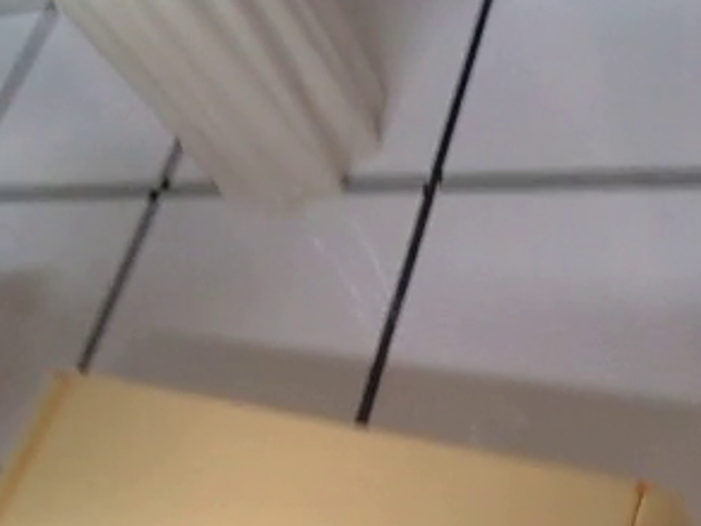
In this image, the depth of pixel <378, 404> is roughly 23.9 cm.
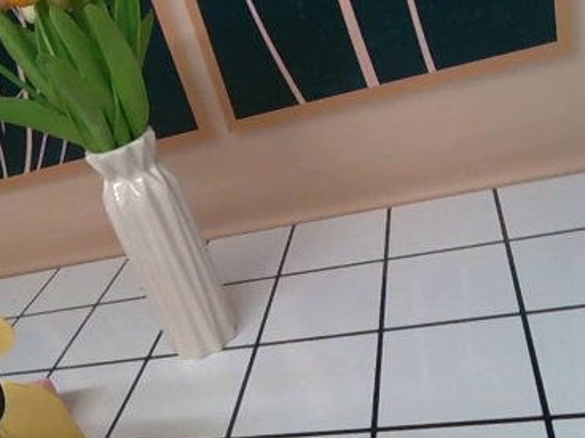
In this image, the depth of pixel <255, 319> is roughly 53.0 cm.
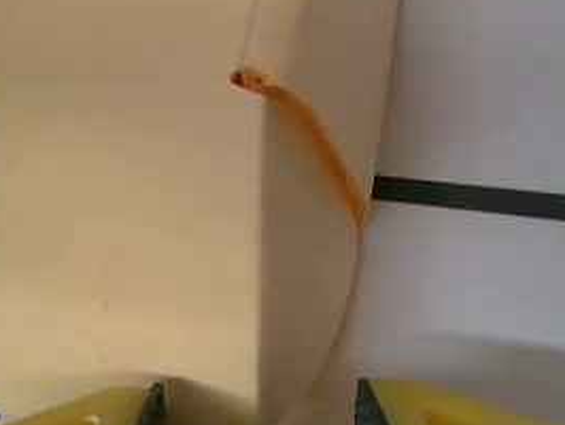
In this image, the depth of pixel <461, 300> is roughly 11.5 cm.
